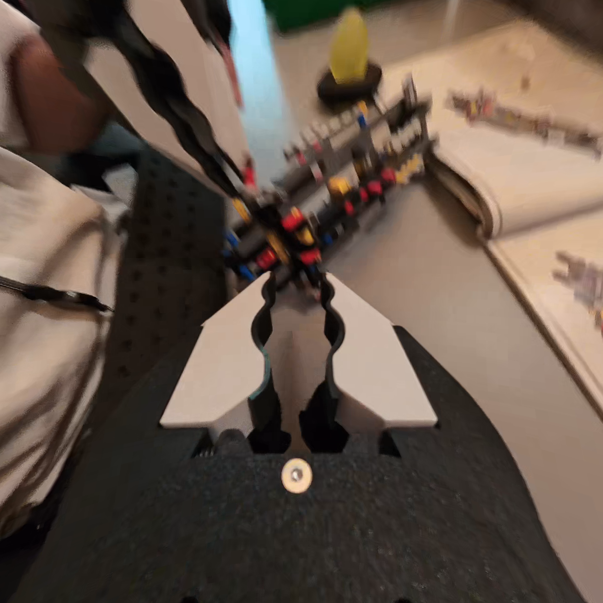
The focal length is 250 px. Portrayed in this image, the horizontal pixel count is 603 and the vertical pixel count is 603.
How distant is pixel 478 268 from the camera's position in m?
0.201

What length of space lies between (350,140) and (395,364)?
0.512ft

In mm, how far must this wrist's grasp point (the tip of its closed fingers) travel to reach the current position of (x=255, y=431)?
115

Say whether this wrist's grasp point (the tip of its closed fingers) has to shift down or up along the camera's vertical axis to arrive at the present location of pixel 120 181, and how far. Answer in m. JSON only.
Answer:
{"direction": "up", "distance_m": 0.167}

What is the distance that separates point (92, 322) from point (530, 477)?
1.120 ft

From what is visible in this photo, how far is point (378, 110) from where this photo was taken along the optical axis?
28.6 centimetres

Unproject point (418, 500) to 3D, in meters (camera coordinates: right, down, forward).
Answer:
(0.021, 0.036, 0.046)

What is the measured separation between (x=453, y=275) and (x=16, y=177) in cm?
39.0

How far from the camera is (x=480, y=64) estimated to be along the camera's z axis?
0.955 feet

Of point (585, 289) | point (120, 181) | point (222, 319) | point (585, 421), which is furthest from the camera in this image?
point (120, 181)

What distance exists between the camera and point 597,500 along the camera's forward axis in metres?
0.138

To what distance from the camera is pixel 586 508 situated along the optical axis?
0.138 m

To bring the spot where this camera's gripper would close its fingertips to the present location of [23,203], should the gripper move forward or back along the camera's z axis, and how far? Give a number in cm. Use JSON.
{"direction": "forward", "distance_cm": 6.6}

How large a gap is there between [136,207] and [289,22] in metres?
0.376

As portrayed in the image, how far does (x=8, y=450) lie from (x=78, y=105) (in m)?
0.331

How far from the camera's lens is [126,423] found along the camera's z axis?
0.062 m

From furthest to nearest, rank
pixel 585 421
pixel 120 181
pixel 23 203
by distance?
pixel 120 181, pixel 23 203, pixel 585 421

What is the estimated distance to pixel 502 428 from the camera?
0.518ft

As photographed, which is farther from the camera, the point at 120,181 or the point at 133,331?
the point at 120,181

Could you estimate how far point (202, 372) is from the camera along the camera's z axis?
76mm

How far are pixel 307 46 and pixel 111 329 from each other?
457 millimetres

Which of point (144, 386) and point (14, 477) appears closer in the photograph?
point (144, 386)

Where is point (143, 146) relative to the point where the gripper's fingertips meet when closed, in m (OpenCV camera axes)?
(-0.187, -0.170, 0.150)

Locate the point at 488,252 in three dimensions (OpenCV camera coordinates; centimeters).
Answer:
(15.1, -4.0, 20.5)

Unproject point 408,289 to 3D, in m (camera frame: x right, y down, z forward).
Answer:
(0.086, -0.009, 0.203)

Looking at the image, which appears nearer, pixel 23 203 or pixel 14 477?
pixel 14 477

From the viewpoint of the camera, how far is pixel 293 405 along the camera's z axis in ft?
0.600
